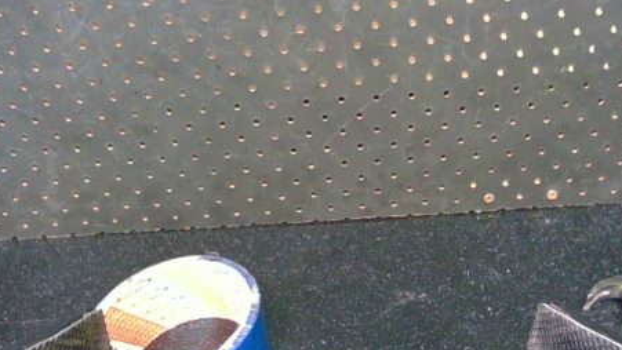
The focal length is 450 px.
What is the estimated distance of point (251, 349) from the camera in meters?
0.23

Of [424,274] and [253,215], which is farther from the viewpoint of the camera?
[253,215]

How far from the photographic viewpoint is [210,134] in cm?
34.6

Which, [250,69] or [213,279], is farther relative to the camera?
[250,69]

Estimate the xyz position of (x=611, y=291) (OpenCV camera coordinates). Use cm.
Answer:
(18.5, 7.2, 27.1)

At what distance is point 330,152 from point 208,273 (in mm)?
133

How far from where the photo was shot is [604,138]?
0.34 metres

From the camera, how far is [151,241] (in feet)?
1.23

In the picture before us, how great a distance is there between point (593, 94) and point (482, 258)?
0.476ft

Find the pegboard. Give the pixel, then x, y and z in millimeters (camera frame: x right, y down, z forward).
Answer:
[435, 75], at (89, -71, 320)

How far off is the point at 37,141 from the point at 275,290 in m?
0.22

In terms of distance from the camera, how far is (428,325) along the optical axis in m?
0.28

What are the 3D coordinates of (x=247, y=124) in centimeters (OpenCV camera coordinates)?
(-4.7, -3.8, 34.1)

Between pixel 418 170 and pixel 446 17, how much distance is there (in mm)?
114

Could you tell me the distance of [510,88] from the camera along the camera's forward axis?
323mm

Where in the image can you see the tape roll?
(186, 335)

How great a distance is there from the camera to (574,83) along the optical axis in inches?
12.59

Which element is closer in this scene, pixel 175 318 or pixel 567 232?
pixel 175 318

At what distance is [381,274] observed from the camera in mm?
316
